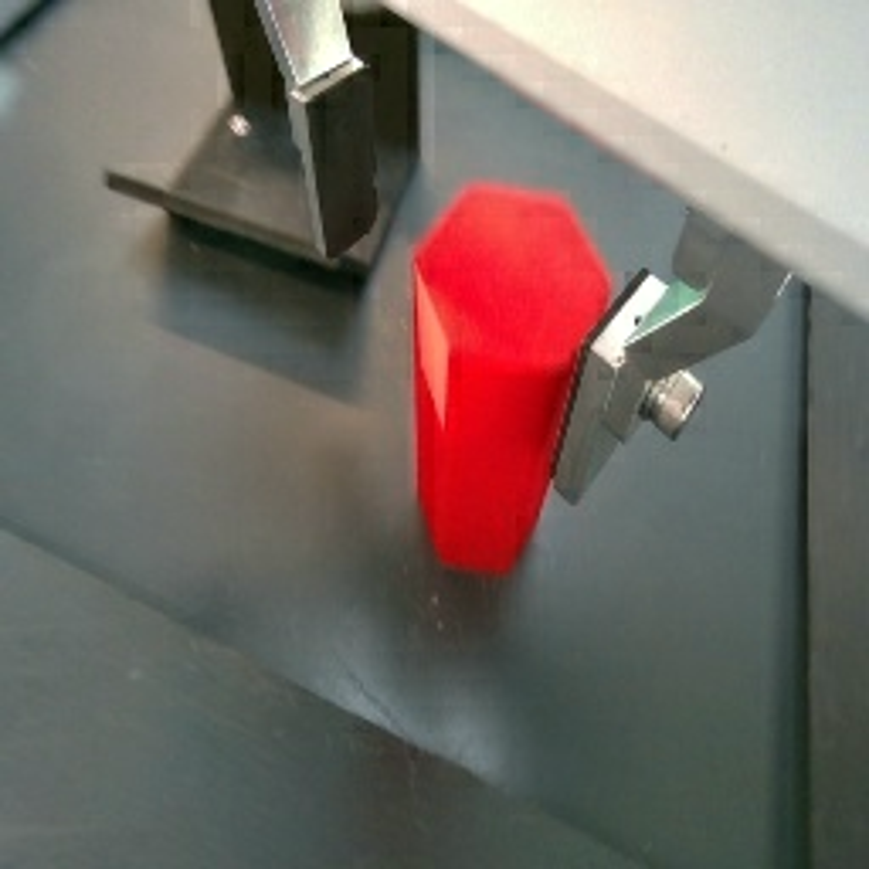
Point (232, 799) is 0.04 metres above the table.
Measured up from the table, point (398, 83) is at 0.04 metres.
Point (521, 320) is 0.10 metres above the table.
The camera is 0.20 metres above the table.
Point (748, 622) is 0.00 metres above the table.
